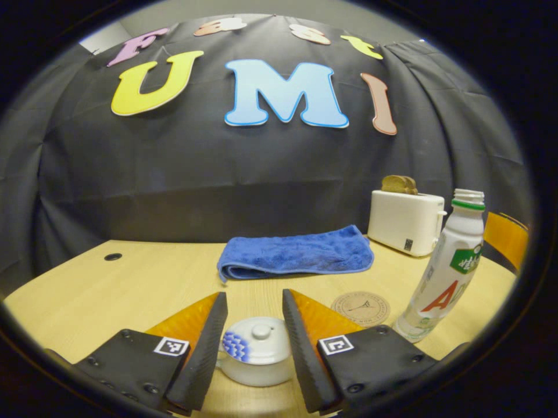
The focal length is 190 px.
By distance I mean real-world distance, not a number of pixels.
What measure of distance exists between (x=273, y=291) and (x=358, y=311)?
17.2cm

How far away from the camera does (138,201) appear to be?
1.835 ft

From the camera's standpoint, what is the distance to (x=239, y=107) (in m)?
0.56

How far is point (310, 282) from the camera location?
0.37 m

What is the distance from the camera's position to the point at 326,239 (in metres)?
0.56

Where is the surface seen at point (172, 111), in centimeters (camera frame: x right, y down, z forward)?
(-37.4, -41.7, 51.8)

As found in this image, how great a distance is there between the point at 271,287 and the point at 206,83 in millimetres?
787

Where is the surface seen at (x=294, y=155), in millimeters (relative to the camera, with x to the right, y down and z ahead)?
(56, -207, 623)

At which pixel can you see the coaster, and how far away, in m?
(360, 308), 0.246 m

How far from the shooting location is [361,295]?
0.29 meters

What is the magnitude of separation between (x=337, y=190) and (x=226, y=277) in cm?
50.7

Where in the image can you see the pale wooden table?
(123,290)

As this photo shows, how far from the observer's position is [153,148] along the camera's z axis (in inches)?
20.99

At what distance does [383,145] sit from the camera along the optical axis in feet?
2.14

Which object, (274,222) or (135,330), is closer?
(135,330)

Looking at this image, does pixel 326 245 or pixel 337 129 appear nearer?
pixel 326 245

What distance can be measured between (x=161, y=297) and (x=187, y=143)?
21.49 inches

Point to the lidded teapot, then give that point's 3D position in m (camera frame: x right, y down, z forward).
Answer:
[256, 352], at (-0.009, 0.091, 0.075)

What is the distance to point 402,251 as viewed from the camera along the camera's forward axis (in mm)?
456
